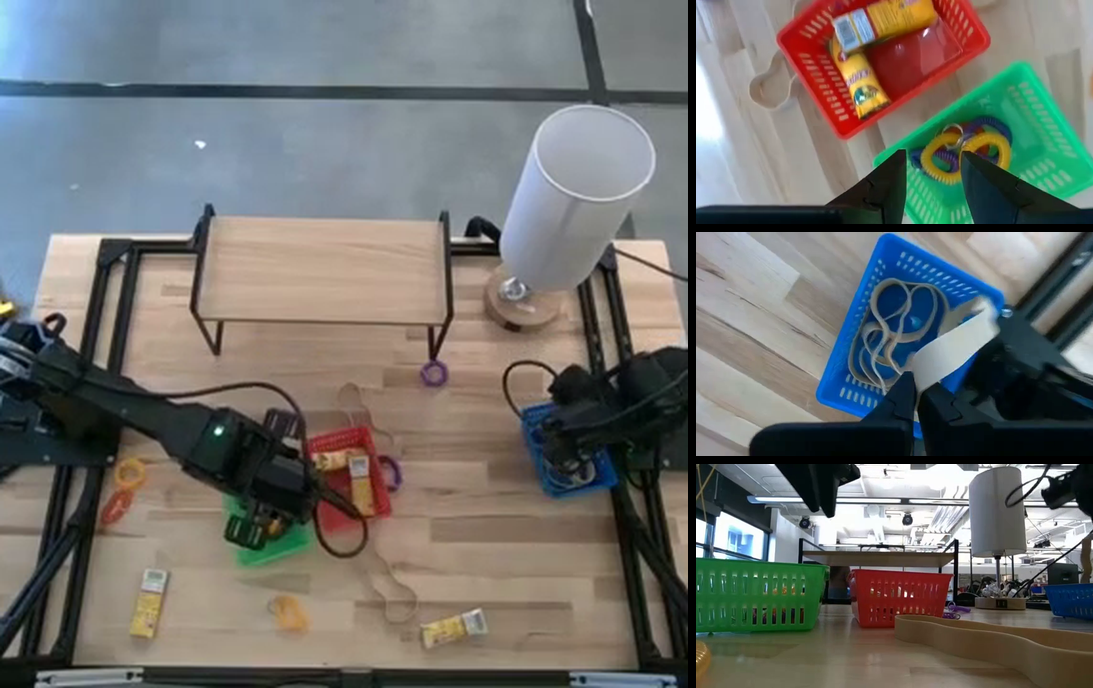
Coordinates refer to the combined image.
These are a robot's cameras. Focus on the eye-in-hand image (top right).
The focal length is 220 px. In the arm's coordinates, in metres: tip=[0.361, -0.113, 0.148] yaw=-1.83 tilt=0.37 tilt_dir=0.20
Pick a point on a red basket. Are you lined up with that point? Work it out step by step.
Red basket: at (816, 41)
Going straight down, the gripper lands at: (942, 142)
Gap right in the picture ≈ -0.126 m
Gap up in the picture ≈ 0.101 m
Picture right, in the arm's axes = (cos(yaw), sin(yaw)) = (cos(-1.83), sin(-1.83)) = (-0.256, -0.967)
Picture up, in the arm's axes = (-sin(yaw), cos(yaw)) = (0.967, -0.256)
Move = gap right * picture right + gap up * picture up = -0.126 * (-0.256, -0.967) + 0.101 * (0.967, -0.256) = (0.130, 0.096) m
New position = tip + move = (0.361, -0.113) + (0.130, 0.096) = (0.491, -0.017) m
Distance to move = sqrt(0.130^2 + 0.096^2) = 0.162 m
Lined up (within 0.02 m)? 0.162 >= 0.02, so no
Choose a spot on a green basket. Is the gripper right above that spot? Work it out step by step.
Green basket: at (1048, 123)
Going straight down, the gripper lands at: (942, 142)
Gap right in the picture ≈ 0.089 m
Gap up in the picture ≈ 0.018 m
Picture right, in the arm's axes = (cos(yaw), sin(yaw)) = (cos(-1.83), sin(-1.83)) = (-0.256, -0.967)
Picture up, in the arm's axes = (-sin(yaw), cos(yaw)) = (0.967, -0.256)
Move = gap right * picture right + gap up * picture up = 0.089 * (-0.256, -0.967) + 0.018 * (0.967, -0.256) = (-0.005, -0.091) m
New position = tip + move = (0.361, -0.113) + (-0.005, -0.091) = (0.356, -0.204) m
Distance to move = sqrt((-0.005)^2 + (-0.091)^2) = 0.091 m
Lined up (within 0.02 m)? 0.091 >= 0.02, so no
